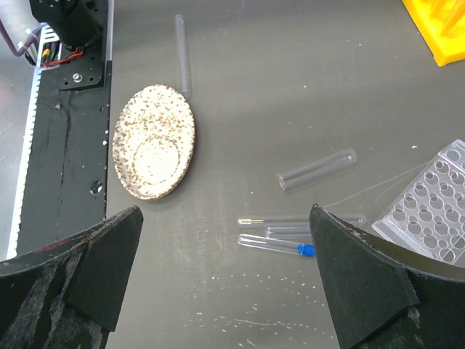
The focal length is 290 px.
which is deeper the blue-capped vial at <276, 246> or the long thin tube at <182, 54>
The long thin tube is deeper.

